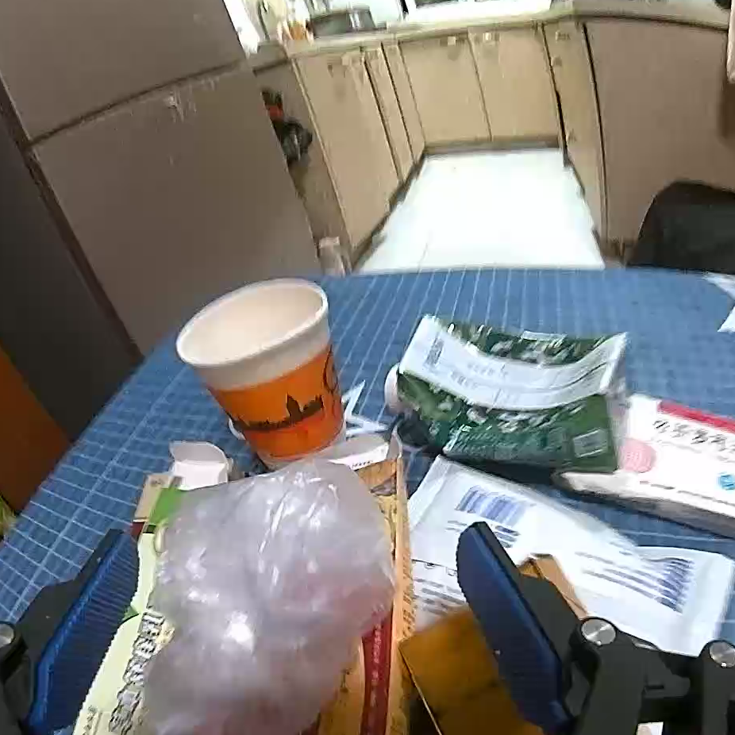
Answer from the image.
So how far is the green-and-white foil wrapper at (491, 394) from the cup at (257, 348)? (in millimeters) 113 mm
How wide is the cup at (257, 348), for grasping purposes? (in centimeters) 6.4 cm
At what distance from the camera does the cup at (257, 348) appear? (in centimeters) 21.5 cm
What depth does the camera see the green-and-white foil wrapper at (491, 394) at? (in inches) 8.8 in
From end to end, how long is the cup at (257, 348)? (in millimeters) 100 mm
